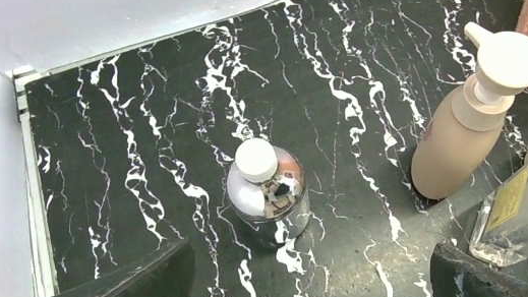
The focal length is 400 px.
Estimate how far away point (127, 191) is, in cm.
48.0
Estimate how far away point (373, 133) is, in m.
0.49
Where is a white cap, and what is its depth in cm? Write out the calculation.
Location: (255, 158)
Endpoints: (246, 140), (267, 179)
Span in the image = sqrt((267 - 246)^2 + (179 - 140)^2) = 44 px
True span ≈ 3.5 cm
Depth = focal length * true span / span in the image = 400 * 3.5 / 44 = 31.8 cm
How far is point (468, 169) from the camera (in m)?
0.38
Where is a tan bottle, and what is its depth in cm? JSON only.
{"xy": [463, 131], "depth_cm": 34.4}
